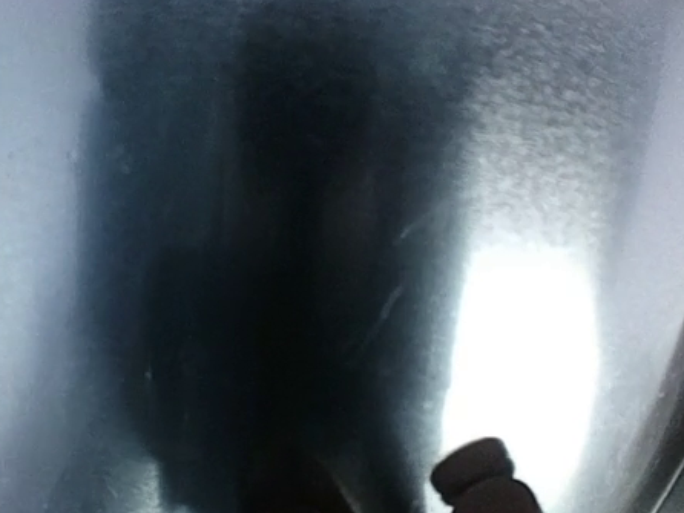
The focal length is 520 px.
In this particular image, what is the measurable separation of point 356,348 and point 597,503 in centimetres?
6.3

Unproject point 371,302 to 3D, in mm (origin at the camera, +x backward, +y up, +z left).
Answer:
(-69, -6, -4)

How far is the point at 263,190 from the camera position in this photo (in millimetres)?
63

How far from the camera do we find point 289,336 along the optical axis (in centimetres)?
7.0

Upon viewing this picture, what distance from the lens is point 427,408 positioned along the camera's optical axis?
0.075m

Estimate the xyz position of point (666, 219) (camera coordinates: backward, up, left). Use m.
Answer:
(-0.067, 0.007, -0.049)

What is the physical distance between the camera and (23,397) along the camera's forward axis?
0.070m

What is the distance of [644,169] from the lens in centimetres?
6.5

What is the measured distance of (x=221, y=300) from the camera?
0.067 m

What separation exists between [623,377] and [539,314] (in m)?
0.023

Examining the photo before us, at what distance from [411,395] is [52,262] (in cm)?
5.5

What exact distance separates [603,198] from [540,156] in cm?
1.2

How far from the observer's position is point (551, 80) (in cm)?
6.0

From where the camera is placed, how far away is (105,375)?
70 millimetres

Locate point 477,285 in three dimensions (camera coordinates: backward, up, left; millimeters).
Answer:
(-69, -4, -19)

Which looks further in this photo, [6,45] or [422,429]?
[422,429]

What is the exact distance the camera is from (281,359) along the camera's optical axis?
0.071 meters

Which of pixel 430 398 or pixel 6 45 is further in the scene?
pixel 430 398

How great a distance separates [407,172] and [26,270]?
5.3 centimetres

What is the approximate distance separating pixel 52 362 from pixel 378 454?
53mm
